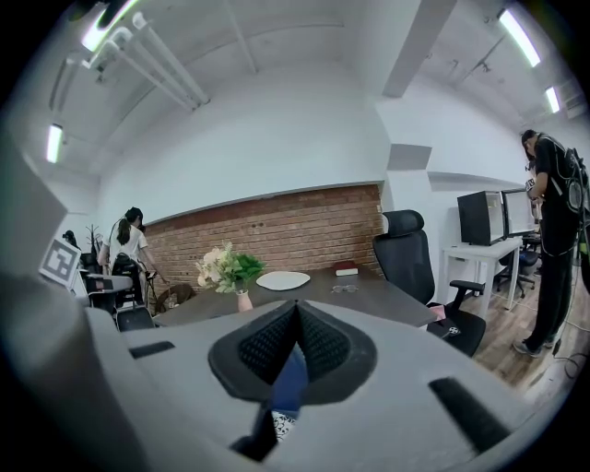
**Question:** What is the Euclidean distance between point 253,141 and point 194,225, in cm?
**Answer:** 106.6 cm

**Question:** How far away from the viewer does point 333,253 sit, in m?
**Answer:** 1.179 m

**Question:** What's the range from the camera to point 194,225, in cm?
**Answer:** 132.1 cm

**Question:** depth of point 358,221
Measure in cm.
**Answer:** 114.6 cm

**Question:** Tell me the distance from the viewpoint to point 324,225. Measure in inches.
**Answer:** 46.4 in

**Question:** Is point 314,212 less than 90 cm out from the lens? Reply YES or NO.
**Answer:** NO

